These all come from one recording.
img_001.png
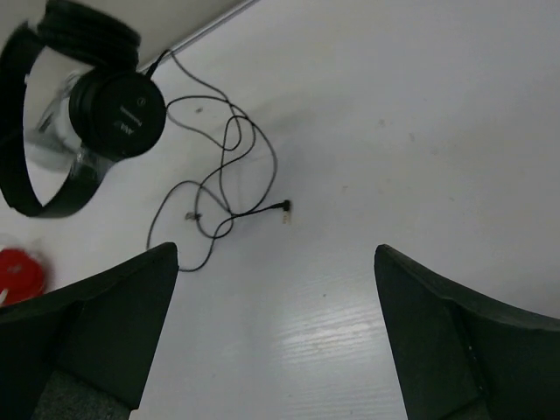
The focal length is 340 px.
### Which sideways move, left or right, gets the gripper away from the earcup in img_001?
right

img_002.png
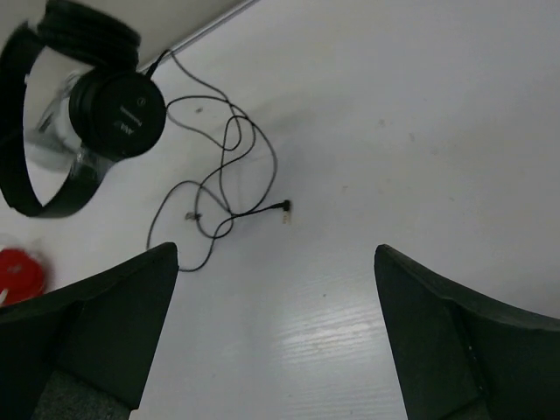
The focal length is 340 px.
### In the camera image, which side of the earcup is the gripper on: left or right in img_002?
right

